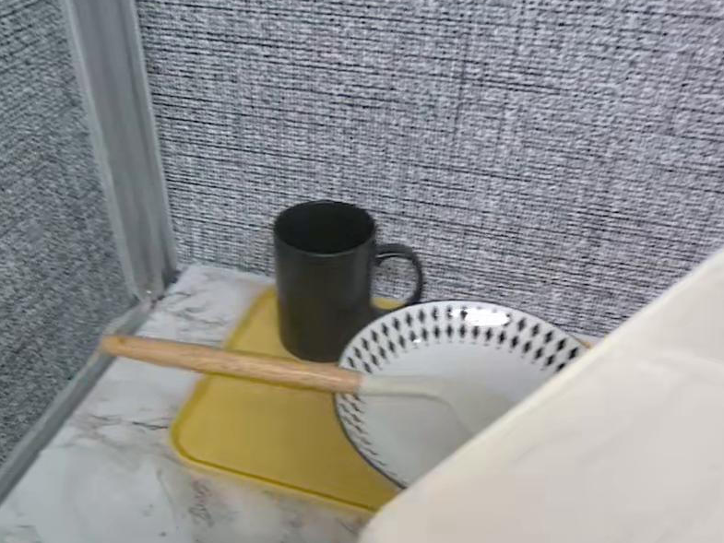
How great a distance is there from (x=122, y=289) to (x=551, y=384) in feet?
1.688

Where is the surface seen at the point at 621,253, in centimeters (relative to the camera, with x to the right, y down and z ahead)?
(21.4, -0.9, 53.7)

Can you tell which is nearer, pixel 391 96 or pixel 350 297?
pixel 350 297

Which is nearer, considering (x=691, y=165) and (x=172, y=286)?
(x=691, y=165)

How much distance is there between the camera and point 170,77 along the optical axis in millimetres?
570

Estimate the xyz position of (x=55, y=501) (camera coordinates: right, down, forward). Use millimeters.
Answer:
(-200, 141, 375)

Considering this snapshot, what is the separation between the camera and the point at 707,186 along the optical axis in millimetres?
503

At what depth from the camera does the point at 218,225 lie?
2.031ft

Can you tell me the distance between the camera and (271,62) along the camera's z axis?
544 millimetres

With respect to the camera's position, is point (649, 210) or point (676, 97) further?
point (649, 210)

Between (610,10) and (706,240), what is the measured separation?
18.1cm

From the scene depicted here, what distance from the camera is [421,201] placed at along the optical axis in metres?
0.563

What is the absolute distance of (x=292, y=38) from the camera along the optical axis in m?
0.531

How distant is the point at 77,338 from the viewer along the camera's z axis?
0.535 meters

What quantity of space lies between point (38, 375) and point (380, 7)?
382 mm

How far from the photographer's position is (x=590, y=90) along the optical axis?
0.498 m

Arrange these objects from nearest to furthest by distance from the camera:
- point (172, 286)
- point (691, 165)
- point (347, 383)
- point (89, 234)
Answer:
1. point (347, 383)
2. point (691, 165)
3. point (89, 234)
4. point (172, 286)

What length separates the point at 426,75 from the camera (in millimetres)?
519

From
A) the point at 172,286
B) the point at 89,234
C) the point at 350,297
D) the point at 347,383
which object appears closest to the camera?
the point at 347,383

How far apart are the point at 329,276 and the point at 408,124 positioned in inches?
6.10

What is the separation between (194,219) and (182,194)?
0.025 m

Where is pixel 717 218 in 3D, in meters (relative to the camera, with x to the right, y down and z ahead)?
(0.273, -0.033, 0.509)

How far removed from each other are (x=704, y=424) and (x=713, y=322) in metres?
0.043
